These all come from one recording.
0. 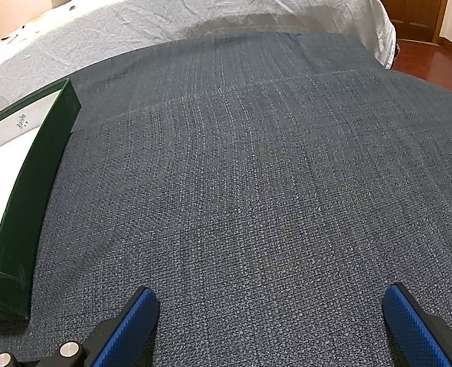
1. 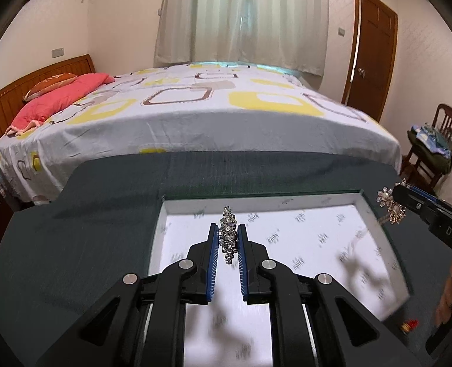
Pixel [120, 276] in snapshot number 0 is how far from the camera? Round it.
13 cm, roughly.
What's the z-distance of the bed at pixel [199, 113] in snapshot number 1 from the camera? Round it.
Around 40 cm.
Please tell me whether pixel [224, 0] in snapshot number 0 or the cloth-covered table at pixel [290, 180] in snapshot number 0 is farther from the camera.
I think pixel [224, 0] in snapshot number 0.
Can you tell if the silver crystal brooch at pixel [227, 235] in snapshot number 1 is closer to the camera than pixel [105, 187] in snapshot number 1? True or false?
True.
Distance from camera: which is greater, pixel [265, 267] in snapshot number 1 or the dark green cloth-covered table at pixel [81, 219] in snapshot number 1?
That would be the dark green cloth-covered table at pixel [81, 219] in snapshot number 1.
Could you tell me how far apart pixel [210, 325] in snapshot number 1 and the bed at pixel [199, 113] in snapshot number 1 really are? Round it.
Close to 40 cm.
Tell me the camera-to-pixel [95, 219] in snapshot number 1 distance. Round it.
Roughly 24 cm.
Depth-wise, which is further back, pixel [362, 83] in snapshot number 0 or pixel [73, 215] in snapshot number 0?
Pixel [362, 83] in snapshot number 0 lies farther out.
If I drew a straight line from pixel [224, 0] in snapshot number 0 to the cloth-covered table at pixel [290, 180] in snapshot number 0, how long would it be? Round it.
approx 34 cm
